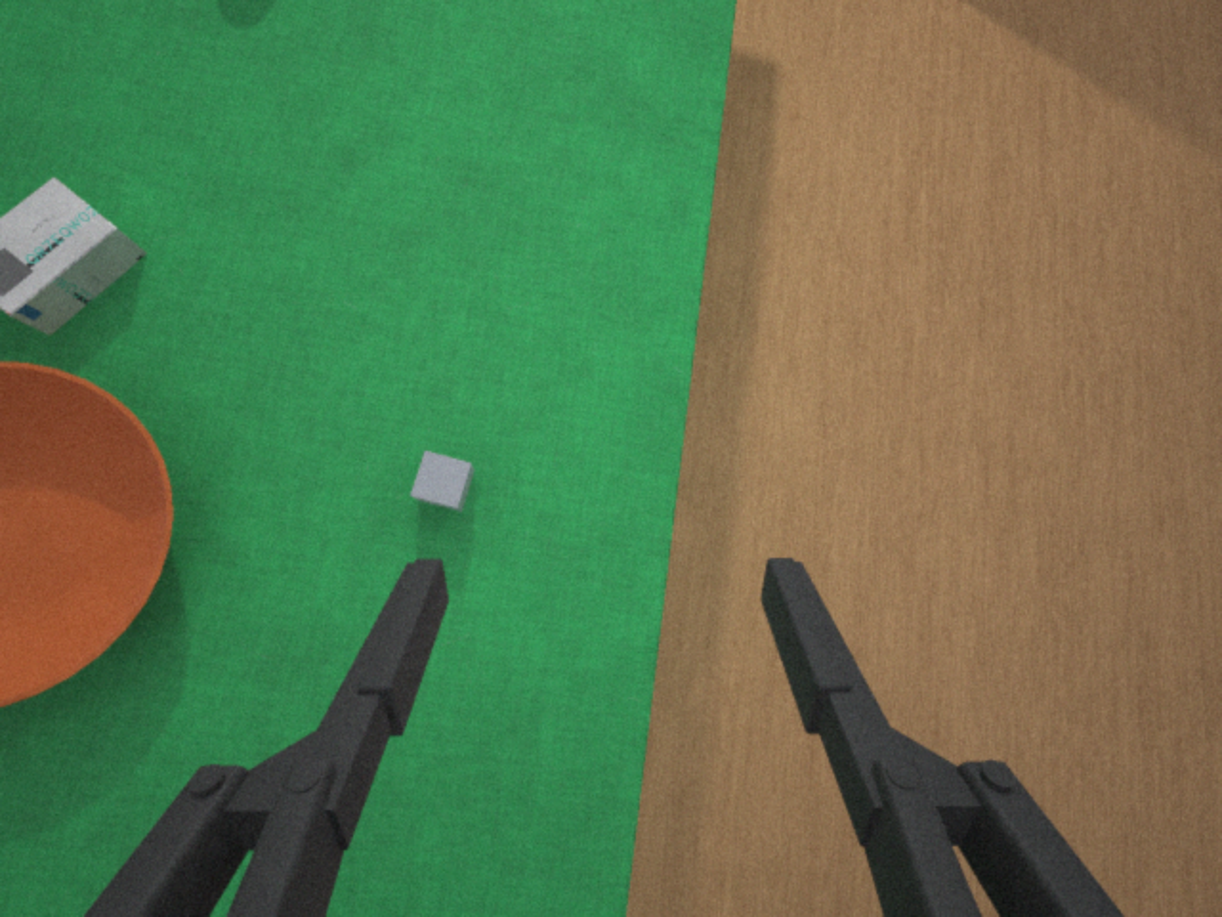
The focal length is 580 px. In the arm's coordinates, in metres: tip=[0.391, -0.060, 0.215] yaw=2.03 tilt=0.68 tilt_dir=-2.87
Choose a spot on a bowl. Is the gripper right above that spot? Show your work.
Bowl: pixel (71, 524)
Going straight down, the gripper lands at: (550, 566)
Offset right in the picture ≈ -0.279 m
Offset up in the picture ≈ 0.025 m
Picture right, in the arm's axes = (cos(yaw), sin(yaw)) = (cos(2.03), sin(2.03)) = (-0.443, 0.896)
Picture up, in the arm's axes = (-sin(yaw), cos(yaw)) = (-0.896, -0.443)
Move = offset right * picture right + offset up * picture up = -0.279 * (-0.443, 0.896) + 0.025 * (-0.896, -0.443) = (0.101, -0.261) m
Goal = tip + move = (0.391, -0.060) + (0.101, -0.261) = (0.492, -0.321) m
Distance to move = sqrt(0.101^2 + (-0.261)^2) = 0.280 m
Lined up (within 0.02 m)? 0.280 >= 0.02, so no
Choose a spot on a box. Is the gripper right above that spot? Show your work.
Box: pixel (58, 256)
Going straight down, the gripper lands at: (550, 566)
Offset right in the picture ≈ -0.289 m
Offset up in the picture ≈ 0.178 m
Picture right, in the arm's axes = (cos(yaw), sin(yaw)) = (cos(2.03), sin(2.03)) = (-0.443, 0.896)
Picture up, in the arm's axes = (-sin(yaw), cos(yaw)) = (-0.896, -0.443)
Move = offset right * picture right + offset up * picture up = -0.289 * (-0.443, 0.896) + 0.178 * (-0.896, -0.443) = (-0.031, -0.338) m
Goal = tip + move = (0.391, -0.060) + (-0.031, -0.338) = (0.360, -0.398) m
Distance to move = sqrt((-0.031)^2 + (-0.338)^2) = 0.339 m
Lined up (within 0.02 m)? 0.339 >= 0.02, so no
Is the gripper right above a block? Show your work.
Block: pixel (443, 480)
Going straight down, the gripper lands at: (550, 566)
Offset right in the picture ≈ -0.066 m
Offset up in the picture ≈ 0.052 m
Picture right, in the arm's axes = (cos(yaw), sin(yaw)) = (cos(2.03), sin(2.03)) = (-0.443, 0.896)
Picture up, in the arm's axes = (-sin(yaw), cos(yaw)) = (-0.896, -0.443)
Move = offset right * picture right + offset up * picture up = -0.066 * (-0.443, 0.896) + 0.052 * (-0.896, -0.443) = (-0.017, -0.082) m
Goal = tip + move = (0.391, -0.060) + (-0.017, -0.082) = (0.374, -0.142) m
Distance to move = sqrt((-0.017)^2 + (-0.082)^2) = 0.084 m
Lined up (within 0.02 m)? 0.084 >= 0.02, so no
